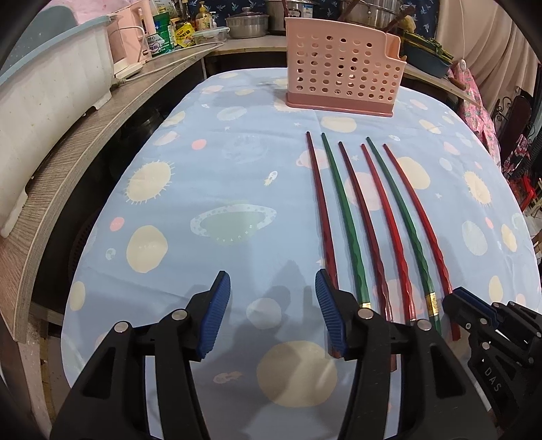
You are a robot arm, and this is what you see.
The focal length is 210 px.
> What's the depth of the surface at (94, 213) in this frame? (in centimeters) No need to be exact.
Roughly 42 centimeters.
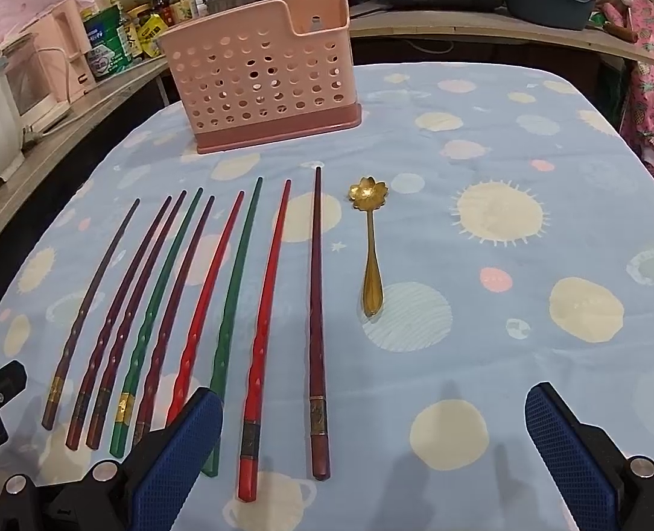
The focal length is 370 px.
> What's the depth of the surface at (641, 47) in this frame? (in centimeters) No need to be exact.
Roughly 56 centimeters.
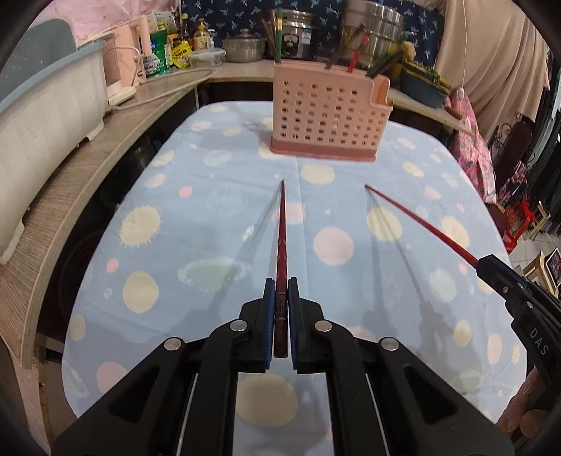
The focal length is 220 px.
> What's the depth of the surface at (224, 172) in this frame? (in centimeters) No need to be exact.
Roughly 30 centimeters.
